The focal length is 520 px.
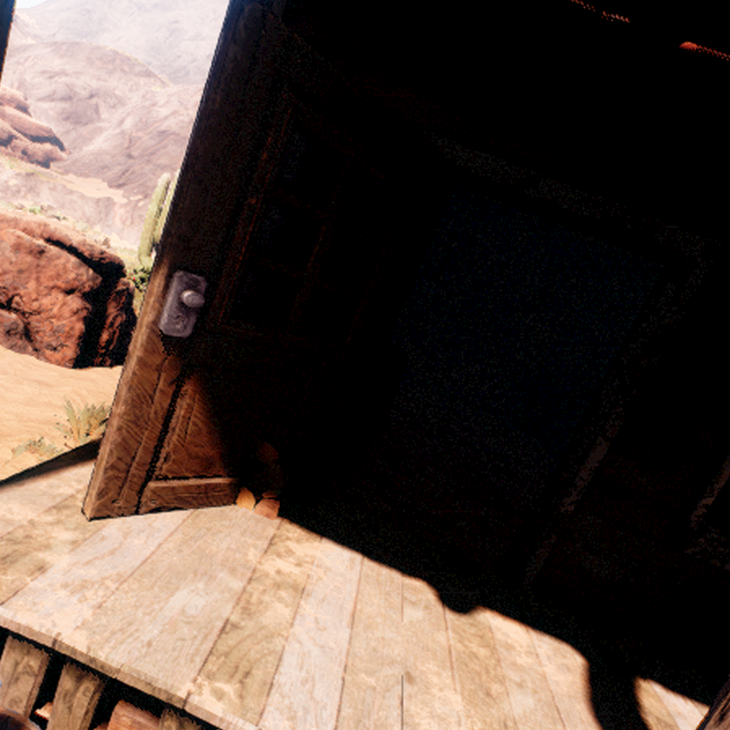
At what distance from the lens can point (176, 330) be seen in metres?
2.15

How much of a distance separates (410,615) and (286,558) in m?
0.69

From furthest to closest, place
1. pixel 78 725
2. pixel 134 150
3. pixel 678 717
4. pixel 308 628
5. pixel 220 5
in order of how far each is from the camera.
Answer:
1. pixel 220 5
2. pixel 134 150
3. pixel 678 717
4. pixel 308 628
5. pixel 78 725

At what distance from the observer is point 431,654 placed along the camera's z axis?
2.30 m

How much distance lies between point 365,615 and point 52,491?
161 cm

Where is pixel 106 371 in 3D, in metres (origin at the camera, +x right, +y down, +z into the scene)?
(-3.49, 0.12, 6.71)

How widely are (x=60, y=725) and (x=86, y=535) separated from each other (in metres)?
0.71

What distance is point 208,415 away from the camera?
98.1 inches

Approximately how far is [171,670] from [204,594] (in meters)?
0.43

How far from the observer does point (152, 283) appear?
6.84 ft

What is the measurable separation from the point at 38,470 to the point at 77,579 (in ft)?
2.80

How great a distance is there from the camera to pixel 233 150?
6.87 feet

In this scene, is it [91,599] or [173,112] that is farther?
[173,112]

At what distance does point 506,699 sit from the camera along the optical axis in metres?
2.21

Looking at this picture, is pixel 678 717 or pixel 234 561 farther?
pixel 678 717

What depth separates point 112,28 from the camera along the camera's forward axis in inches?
2841

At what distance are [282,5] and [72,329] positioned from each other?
4635 mm

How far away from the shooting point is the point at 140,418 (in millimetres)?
2209

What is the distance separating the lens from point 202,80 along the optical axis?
68.2 m

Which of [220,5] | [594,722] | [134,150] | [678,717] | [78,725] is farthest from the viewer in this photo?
[220,5]

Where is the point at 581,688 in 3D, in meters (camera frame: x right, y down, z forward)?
(1.06, 1.62, 2.54)

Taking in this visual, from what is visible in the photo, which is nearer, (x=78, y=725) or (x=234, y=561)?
(x=78, y=725)

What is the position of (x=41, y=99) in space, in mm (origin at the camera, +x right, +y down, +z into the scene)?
(-32196, -25832, 51415)
